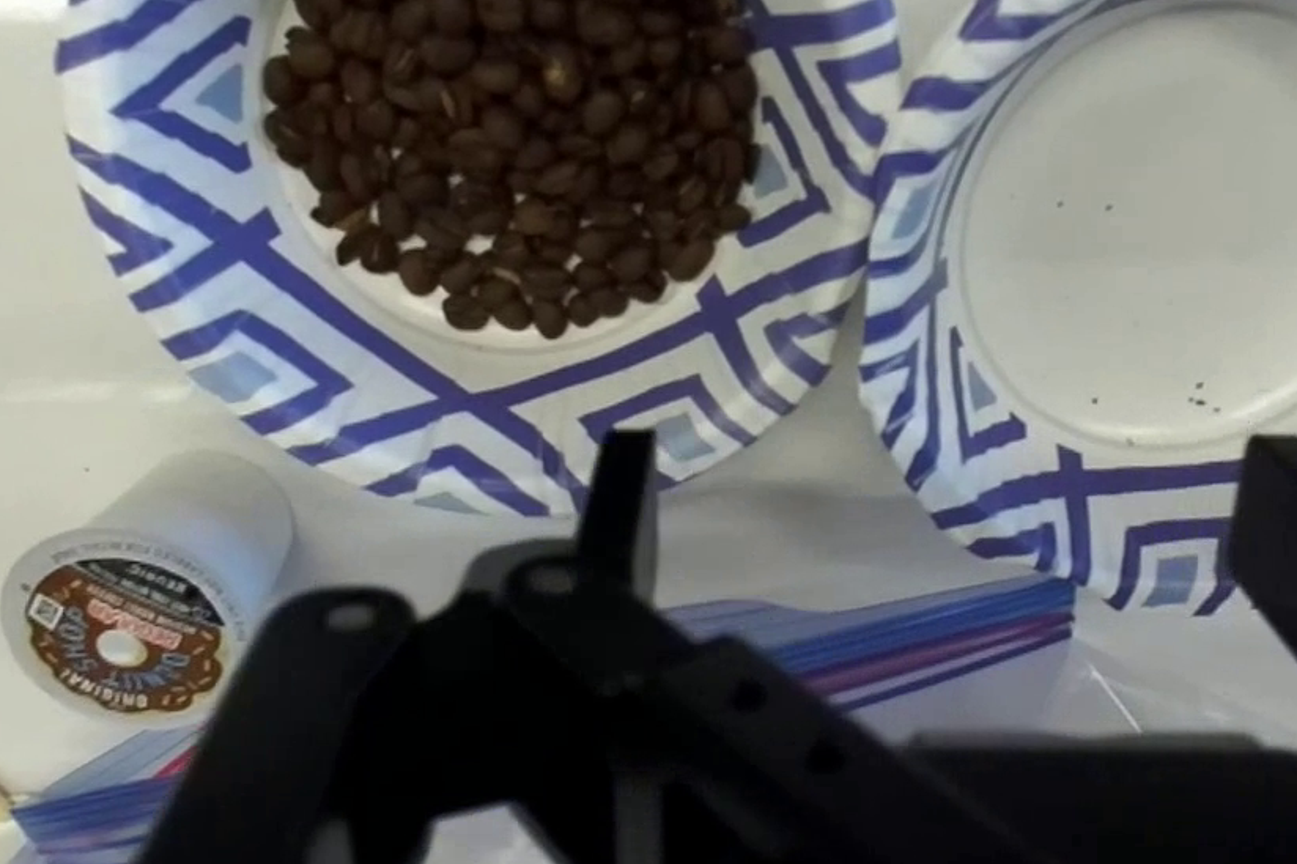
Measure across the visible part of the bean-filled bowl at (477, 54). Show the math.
Physical span ≈ 14.2 cm
Edge pixels: (71, 151), (874, 151)
Apparent span = 874 - 71 = 803 px
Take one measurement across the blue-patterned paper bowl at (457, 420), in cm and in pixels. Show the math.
Physical span ≈ 14.2 cm
Edge pixels: (73, 151), (872, 151)
Apparent span = 872 - 73 = 799 px
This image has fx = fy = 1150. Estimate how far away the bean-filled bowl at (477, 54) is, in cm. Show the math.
Distance = focal length · physical span / apparent span = 1150 · 14.2 / 803 = 20.3 cm
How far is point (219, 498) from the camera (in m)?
0.255
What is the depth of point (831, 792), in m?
0.081
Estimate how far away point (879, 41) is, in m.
0.200
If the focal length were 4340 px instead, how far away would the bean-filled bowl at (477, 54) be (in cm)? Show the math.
Distance = focal length · physical span / apparent span = 4340 · 14.2 / 803 = 76.7 cm
